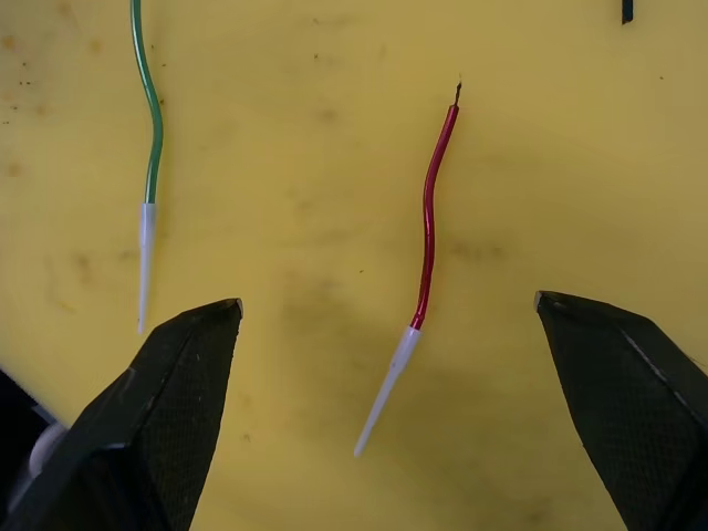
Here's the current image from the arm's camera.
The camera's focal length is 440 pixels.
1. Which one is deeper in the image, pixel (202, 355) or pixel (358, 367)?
pixel (358, 367)
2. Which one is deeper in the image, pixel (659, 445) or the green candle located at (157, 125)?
the green candle located at (157, 125)
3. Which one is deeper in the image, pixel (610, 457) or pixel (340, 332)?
pixel (340, 332)
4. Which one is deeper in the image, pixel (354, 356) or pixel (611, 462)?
pixel (354, 356)
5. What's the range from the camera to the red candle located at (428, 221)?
12.9 cm
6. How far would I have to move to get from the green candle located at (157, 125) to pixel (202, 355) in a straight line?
9.7 cm
